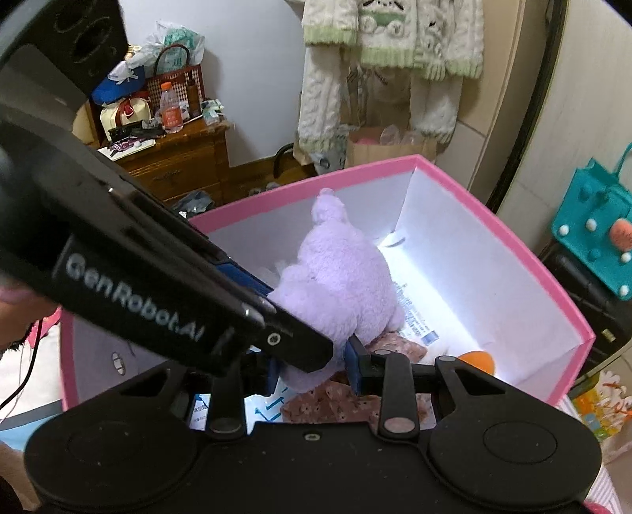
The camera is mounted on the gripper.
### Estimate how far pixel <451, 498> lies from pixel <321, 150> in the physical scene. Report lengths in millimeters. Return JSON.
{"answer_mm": 871}

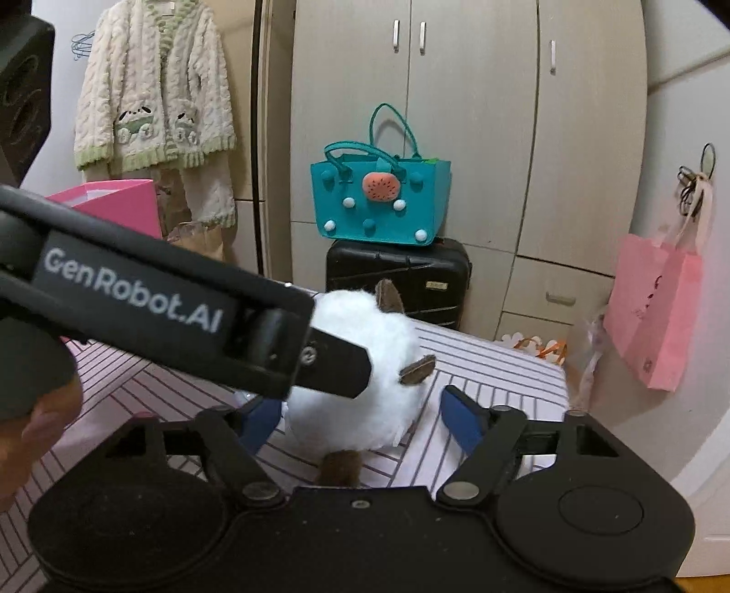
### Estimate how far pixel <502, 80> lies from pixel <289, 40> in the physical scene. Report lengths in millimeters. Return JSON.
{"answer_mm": 782}

